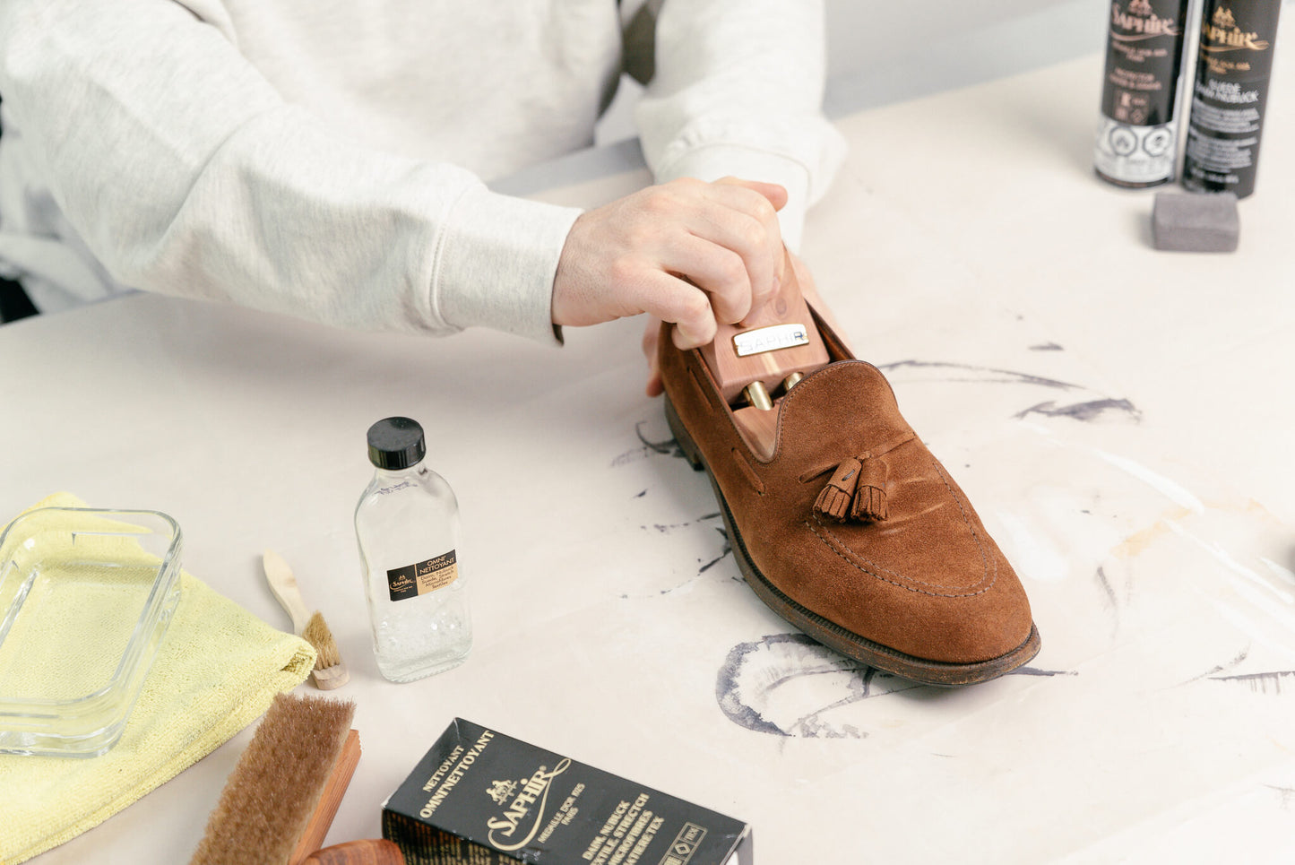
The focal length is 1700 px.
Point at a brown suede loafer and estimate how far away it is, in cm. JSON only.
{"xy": [853, 523], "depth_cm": 85.3}
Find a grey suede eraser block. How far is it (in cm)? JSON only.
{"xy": [1195, 221], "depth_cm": 108.6}
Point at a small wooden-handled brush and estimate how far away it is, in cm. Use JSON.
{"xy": [306, 623], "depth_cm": 87.4}
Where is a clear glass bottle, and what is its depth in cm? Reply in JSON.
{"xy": [410, 557], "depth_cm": 83.9}
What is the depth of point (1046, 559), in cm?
88.8
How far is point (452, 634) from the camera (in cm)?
85.9
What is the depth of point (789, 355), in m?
0.948
